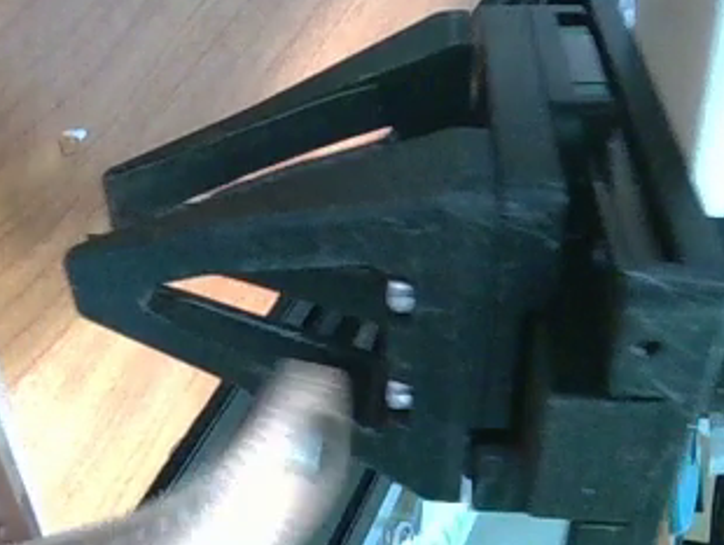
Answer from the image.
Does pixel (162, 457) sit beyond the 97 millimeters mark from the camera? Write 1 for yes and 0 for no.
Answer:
1
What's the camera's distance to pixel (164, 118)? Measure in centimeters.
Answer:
That's 21.7 centimeters.
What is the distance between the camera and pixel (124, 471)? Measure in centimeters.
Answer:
20.8 centimeters from the camera.
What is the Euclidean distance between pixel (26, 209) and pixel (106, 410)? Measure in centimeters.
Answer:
~4.9 centimeters
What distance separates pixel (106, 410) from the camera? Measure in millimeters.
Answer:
Close to 202 millimeters.
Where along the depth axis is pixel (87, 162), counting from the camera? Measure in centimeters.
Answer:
I'd estimate 19.6 centimeters.
